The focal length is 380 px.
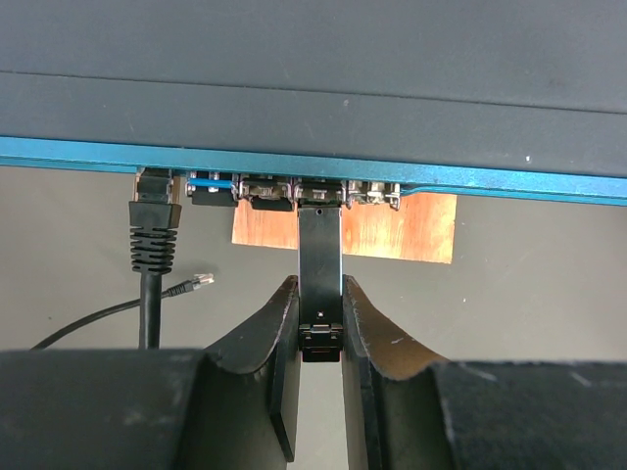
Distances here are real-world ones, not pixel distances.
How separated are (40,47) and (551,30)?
0.124 meters

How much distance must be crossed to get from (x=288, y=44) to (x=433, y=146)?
4.3cm

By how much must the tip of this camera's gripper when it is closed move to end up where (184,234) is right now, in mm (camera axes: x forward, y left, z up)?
(235, 136, 20)

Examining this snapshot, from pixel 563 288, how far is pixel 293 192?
0.409 metres

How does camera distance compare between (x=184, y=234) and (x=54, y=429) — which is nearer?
(x=54, y=429)

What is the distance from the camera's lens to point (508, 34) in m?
0.092

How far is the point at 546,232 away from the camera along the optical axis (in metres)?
0.405

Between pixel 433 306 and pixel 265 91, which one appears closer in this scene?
pixel 265 91

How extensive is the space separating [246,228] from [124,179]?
134 mm

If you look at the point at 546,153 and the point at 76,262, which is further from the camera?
the point at 76,262

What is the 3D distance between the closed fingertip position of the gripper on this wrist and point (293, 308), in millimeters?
41

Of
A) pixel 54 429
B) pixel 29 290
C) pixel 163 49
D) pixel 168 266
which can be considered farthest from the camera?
pixel 29 290

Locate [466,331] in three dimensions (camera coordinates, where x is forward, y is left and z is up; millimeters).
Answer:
(397, -155, -100)

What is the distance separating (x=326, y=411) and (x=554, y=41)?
0.375 meters

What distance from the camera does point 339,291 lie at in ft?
0.401

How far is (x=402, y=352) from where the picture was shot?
0.078 metres

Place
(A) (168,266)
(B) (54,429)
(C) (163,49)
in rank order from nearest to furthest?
(B) (54,429) < (C) (163,49) < (A) (168,266)

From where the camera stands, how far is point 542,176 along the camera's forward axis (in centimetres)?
9.5

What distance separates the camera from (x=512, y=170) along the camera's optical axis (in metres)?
0.095

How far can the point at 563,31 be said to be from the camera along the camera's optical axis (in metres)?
0.092

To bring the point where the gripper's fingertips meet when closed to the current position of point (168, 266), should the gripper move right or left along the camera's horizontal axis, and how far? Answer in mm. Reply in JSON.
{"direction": "left", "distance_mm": 48}

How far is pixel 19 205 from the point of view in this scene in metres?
0.380

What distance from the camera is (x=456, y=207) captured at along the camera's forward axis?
1.289 feet

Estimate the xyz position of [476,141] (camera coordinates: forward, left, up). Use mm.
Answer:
(94, -39, 23)

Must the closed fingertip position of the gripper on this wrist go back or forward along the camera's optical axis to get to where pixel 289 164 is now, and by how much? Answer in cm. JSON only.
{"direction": "back", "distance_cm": 5.5}

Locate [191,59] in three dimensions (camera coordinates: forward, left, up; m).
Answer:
(0.092, 0.031, 0.043)
